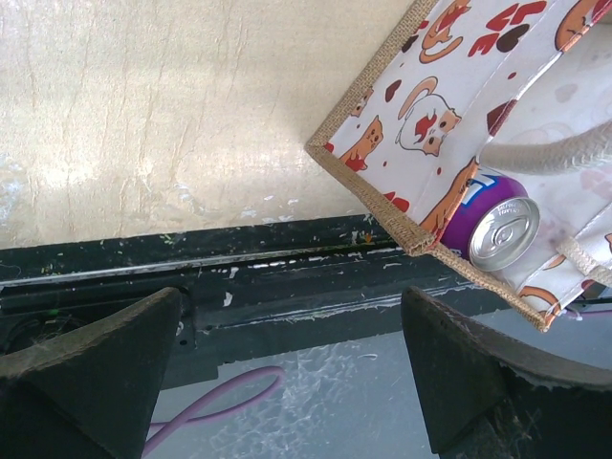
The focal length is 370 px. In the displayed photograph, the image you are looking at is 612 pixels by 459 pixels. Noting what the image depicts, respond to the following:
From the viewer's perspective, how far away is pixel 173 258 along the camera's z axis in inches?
12.46

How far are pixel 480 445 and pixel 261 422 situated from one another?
392mm

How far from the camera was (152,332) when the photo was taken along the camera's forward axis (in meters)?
0.122

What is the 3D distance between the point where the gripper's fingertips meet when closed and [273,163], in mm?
158

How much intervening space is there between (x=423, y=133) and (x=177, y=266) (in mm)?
228

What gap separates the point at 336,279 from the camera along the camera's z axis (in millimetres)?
357

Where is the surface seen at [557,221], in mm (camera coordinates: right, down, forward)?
(171, -8, 255)

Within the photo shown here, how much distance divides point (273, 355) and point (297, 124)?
22.9 centimetres

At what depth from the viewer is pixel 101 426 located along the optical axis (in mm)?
92

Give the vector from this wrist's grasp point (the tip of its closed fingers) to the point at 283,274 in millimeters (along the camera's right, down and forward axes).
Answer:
(-16, 13, 187)

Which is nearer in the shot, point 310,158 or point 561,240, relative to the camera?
point 561,240

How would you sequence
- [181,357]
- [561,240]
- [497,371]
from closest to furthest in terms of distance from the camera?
[497,371]
[561,240]
[181,357]

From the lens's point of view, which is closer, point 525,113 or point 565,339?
point 525,113

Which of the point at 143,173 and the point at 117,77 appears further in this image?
the point at 143,173

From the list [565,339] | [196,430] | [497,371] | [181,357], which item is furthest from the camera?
[565,339]

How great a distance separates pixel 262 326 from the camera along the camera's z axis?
35.2 cm

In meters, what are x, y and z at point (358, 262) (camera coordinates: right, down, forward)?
(0.045, 0.028, 0.357)

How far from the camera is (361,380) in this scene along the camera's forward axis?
44.3cm

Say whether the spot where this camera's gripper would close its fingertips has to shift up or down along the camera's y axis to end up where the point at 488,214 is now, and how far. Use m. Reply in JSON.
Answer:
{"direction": "up", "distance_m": 0.036}

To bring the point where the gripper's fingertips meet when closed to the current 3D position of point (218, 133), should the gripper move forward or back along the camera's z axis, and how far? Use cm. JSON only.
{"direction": "forward", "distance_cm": 11.3}

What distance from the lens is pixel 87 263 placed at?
0.295 meters

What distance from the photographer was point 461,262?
17.8 cm

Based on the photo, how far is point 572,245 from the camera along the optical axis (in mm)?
233

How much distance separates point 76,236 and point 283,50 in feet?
0.644

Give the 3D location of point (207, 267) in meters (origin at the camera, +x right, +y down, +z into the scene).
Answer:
(-0.087, 0.029, 0.314)

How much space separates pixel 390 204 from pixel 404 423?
44.5cm

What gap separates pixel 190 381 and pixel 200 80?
0.272 meters
